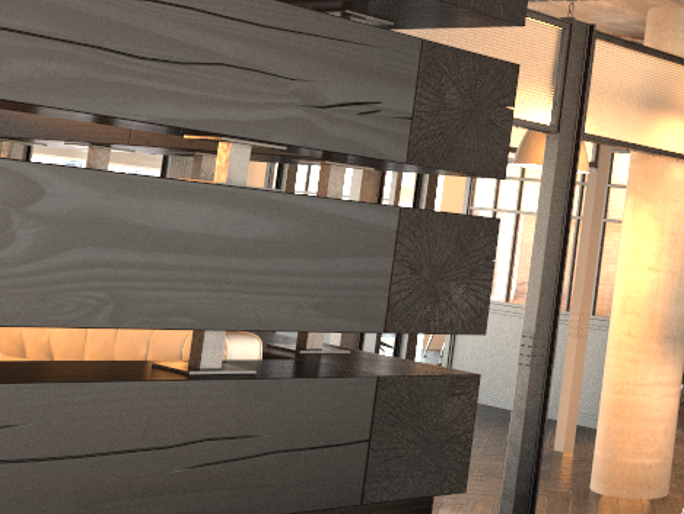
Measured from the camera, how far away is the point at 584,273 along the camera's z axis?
9138mm

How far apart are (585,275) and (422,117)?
637cm

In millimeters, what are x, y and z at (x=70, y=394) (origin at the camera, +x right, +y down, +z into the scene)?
(-446, 246, 2593)

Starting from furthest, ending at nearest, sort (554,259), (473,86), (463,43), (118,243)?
(554,259)
(463,43)
(473,86)
(118,243)

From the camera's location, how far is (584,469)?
27.9 feet

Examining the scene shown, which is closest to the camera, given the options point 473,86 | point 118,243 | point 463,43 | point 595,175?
point 118,243

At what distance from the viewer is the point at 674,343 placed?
7.58 m

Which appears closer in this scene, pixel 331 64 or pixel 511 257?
pixel 331 64

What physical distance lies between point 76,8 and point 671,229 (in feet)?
18.1

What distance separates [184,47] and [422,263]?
2.35 ft

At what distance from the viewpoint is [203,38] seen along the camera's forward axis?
105 inches

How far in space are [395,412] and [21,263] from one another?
0.86 m

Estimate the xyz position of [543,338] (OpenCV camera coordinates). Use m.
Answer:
(1.01, 0.45, 6.76)

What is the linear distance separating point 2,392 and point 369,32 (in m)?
0.99

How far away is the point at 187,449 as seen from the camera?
8.95 feet

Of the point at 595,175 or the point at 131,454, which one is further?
the point at 595,175

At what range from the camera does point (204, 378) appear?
8.98 feet

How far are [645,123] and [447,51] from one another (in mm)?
4344

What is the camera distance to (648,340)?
7.55m

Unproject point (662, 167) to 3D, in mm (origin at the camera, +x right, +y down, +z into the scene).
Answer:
(1860, -550, 7527)

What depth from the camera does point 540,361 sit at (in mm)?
6762

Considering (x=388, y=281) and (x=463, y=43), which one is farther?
(x=463, y=43)

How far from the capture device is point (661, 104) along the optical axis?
7.14m
